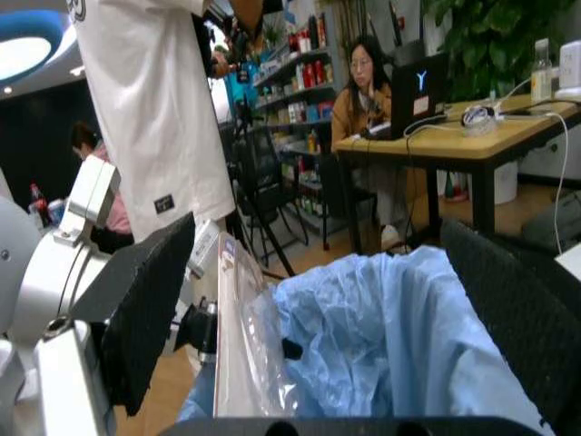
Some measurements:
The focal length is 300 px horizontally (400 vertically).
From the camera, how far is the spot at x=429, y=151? 114.9 cm
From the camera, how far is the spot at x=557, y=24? 205.3 cm
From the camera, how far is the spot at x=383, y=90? 189.9 cm
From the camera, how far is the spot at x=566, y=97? 118.8 cm
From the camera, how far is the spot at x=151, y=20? 70.3 cm
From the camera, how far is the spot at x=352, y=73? 193.1 cm
